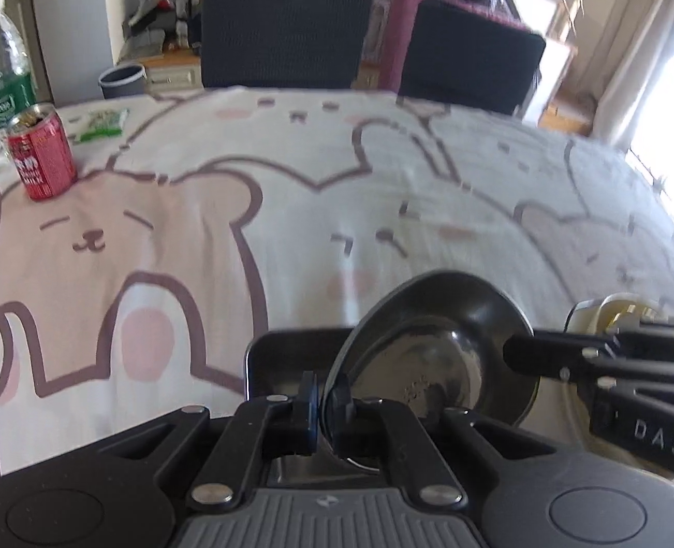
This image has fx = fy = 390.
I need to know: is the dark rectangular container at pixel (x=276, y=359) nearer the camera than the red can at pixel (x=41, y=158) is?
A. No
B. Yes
B
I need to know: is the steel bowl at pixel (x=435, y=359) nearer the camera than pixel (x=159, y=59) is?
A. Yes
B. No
A
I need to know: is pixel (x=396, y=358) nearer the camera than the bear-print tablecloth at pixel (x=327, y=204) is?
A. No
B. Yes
B
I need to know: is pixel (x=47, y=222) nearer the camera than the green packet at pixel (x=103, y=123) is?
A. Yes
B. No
A
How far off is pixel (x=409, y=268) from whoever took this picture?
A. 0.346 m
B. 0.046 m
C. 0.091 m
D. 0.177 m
A
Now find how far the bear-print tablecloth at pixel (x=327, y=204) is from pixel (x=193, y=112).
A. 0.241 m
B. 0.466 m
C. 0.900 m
A
